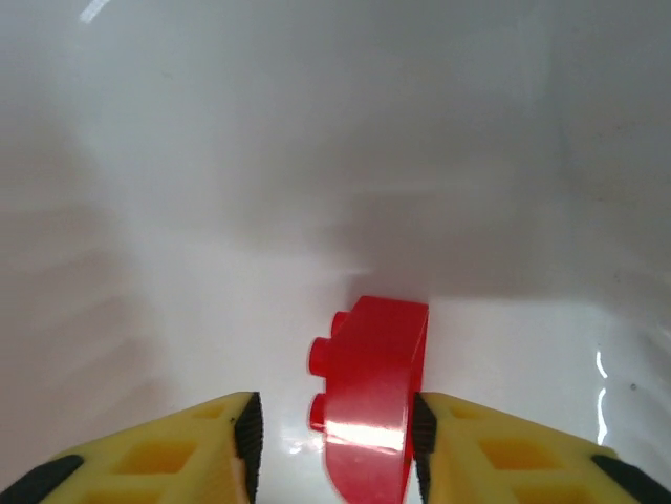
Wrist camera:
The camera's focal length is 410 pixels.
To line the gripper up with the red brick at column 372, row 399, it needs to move 7 mm right.
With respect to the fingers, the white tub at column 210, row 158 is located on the left.
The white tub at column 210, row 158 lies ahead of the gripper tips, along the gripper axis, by 48 mm.
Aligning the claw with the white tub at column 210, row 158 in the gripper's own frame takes 36 mm left and 47 mm up.
